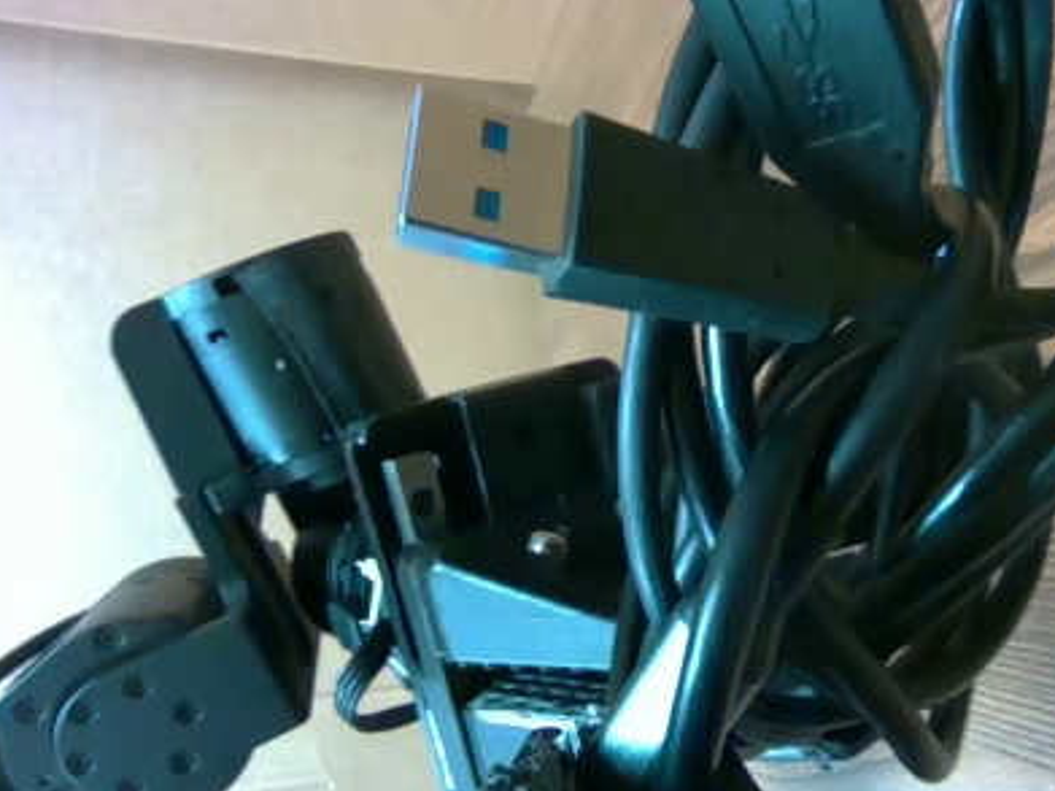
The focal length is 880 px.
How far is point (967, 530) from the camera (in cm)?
9.8
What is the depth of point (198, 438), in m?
0.227
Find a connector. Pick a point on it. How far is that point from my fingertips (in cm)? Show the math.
Where the fingertips would meet: pixel (652, 779), depth ≈ 9.5 cm
Connector: pixel (657, 233), depth ≈ 8.2 cm
Forward = object depth - fingertip depth = 8.2 - 9.5 = -1.3 cm
Right of the fingertips ≈ 0.0 cm
Down from the fingertips ≈ -5.6 cm
Distance = √(forward² + right² + down²) = √((-1.3)² + 0.0² + (-5.6)²) = 5.7 cm
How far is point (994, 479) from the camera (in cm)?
9.6
